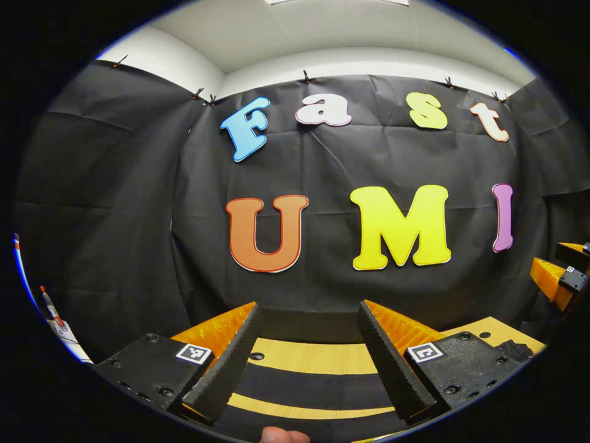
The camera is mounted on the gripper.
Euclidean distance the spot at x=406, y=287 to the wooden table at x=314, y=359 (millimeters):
375
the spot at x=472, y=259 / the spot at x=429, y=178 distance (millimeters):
362
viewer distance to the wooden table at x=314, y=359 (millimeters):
427
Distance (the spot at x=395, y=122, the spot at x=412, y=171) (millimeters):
254
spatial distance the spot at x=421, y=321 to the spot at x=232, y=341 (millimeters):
688
